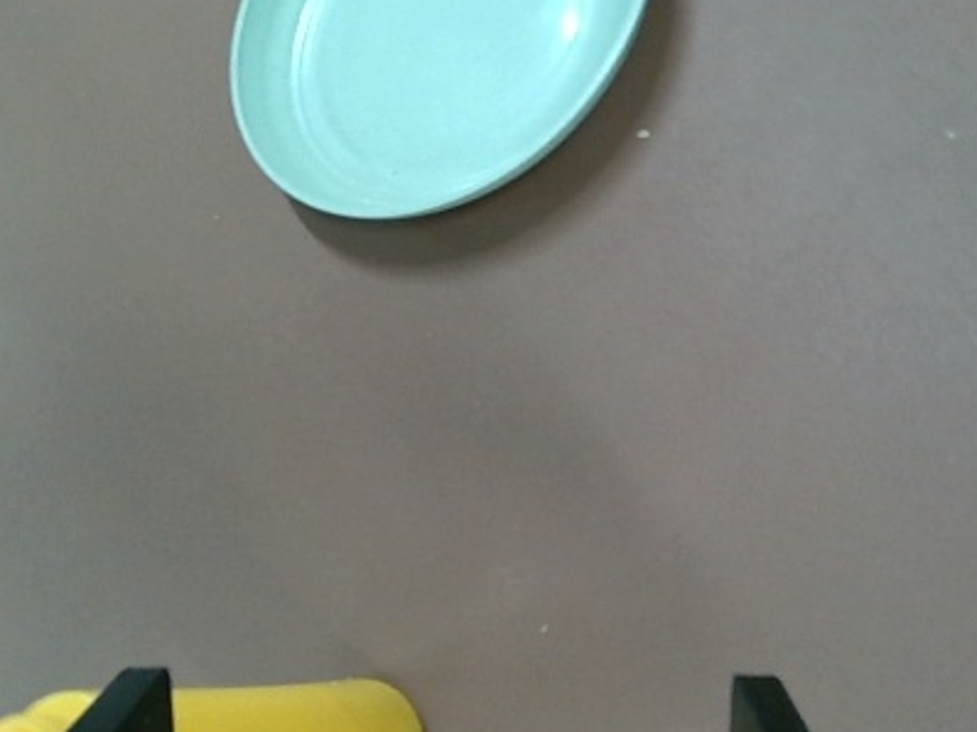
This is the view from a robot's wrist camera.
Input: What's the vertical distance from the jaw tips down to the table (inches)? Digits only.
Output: 6.1
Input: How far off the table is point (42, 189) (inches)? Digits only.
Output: 0.0
